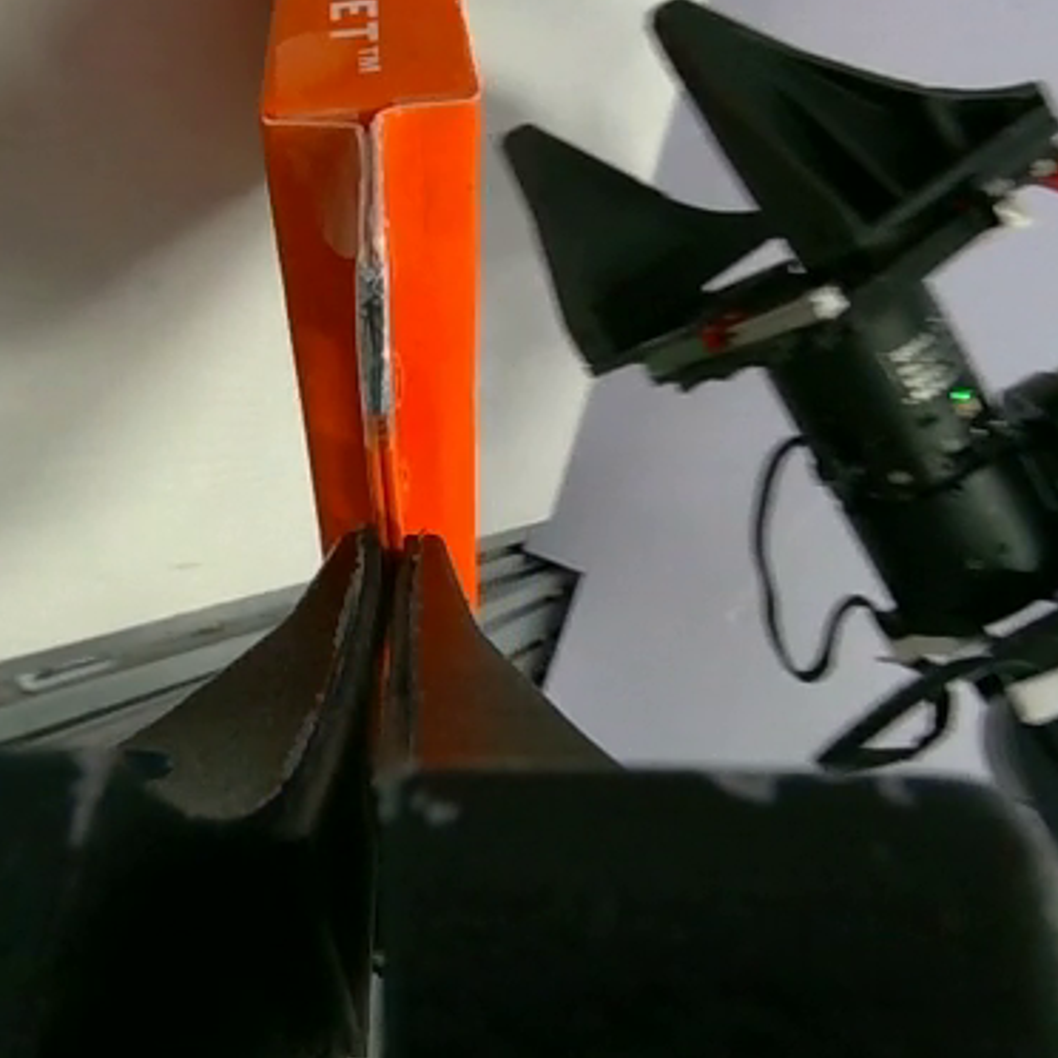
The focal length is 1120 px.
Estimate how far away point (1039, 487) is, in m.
0.328
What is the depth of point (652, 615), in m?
0.658
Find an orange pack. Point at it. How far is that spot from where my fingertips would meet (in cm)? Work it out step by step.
Where the fingertips would meet: pixel (403, 551), depth ≈ 14.9 cm
Orange pack: pixel (368, 75), depth ≈ 12.3 cm
Ahead = object depth − fingertip depth = 12.3 − 14.9 = -2.6 cm
Right of the fingertips ≈ -0.3 cm
Down from the fingertips ≈ -5.5 cm
Distance = √(ahead² + right² + down²) = √((-2.6)² + (-0.3)² + (-5.5)²) = 6.1 cm
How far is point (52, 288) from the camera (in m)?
0.237
